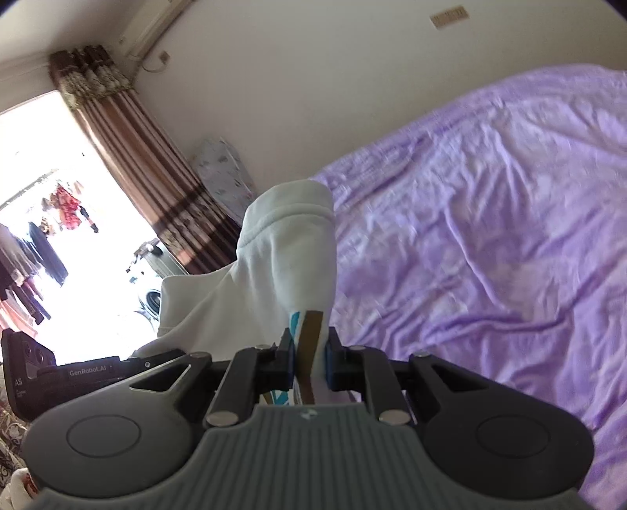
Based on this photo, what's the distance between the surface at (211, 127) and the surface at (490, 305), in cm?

217.6 cm

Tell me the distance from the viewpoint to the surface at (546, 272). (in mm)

288 mm

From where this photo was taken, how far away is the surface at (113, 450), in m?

0.040 m

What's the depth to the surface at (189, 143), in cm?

204.8 cm

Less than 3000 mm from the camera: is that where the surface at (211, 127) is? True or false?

true

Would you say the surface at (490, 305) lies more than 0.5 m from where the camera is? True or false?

false

